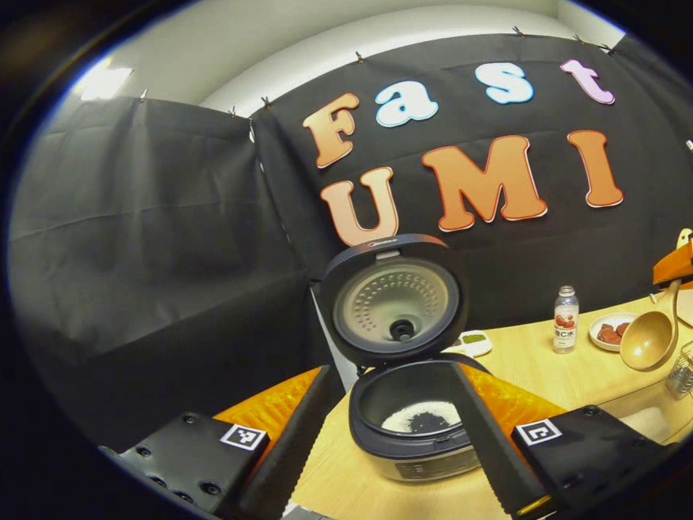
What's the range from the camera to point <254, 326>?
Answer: 0.853 meters.
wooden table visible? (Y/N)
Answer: Y.
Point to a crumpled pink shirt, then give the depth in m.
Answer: No crumpled pink shirt in view, so I can't say.
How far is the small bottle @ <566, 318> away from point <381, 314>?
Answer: 0.444 meters.
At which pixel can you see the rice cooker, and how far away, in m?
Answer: <413, 442>, 0.220 meters
